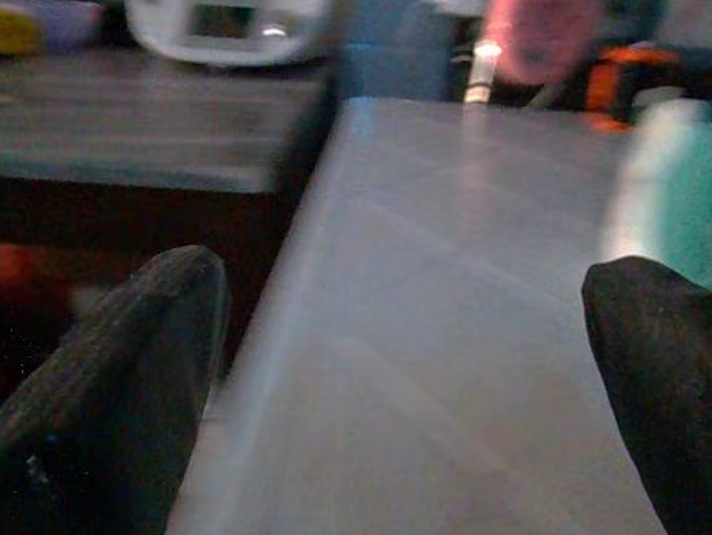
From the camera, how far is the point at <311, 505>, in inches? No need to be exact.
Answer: I'd estimate 6 inches.
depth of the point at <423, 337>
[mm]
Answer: Maybe 242 millimeters.
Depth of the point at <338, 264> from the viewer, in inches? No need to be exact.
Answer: 12 inches, roughly.
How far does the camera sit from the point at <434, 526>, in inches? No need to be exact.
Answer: The point at <434, 526> sits about 6 inches away.
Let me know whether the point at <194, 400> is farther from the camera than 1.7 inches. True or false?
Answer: True
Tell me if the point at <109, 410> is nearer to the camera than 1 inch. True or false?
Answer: False
